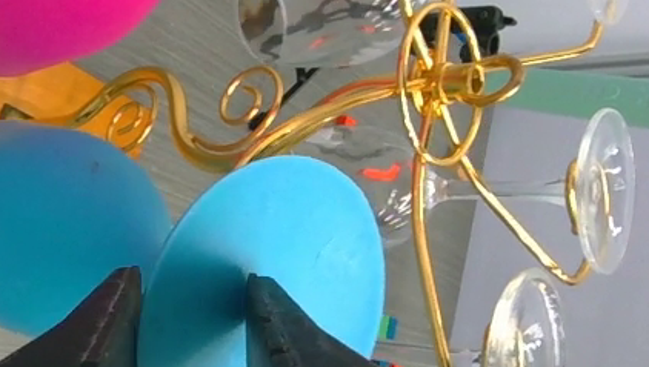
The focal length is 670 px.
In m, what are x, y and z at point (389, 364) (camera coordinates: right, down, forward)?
(0.078, 0.228, 0.856)

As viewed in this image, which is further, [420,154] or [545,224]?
[545,224]

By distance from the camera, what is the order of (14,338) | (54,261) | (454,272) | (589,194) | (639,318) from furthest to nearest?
(454,272)
(639,318)
(14,338)
(589,194)
(54,261)

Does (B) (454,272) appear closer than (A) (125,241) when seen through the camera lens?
No

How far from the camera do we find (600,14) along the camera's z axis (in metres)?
0.303

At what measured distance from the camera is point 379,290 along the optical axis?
6.90 inches

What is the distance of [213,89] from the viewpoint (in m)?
0.594

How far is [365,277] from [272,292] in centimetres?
5.5

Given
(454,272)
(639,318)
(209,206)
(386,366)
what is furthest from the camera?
(454,272)

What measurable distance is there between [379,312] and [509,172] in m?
0.949

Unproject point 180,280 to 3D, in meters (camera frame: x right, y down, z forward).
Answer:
(-0.029, 0.020, 0.132)

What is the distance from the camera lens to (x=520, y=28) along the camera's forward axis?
99.6cm

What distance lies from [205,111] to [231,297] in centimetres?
46.3

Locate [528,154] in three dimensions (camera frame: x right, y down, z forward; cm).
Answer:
(30.2, -4.4, 108.2)

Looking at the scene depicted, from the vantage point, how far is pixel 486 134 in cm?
110.6

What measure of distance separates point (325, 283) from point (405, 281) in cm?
74.7

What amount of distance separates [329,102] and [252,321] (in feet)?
0.506

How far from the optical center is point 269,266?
0.148 m

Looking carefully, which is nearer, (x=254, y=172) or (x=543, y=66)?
(x=254, y=172)

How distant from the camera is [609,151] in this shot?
30.3 centimetres

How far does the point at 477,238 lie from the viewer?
1.059 m

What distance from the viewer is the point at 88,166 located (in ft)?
0.670

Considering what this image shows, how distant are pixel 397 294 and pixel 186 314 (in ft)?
2.513
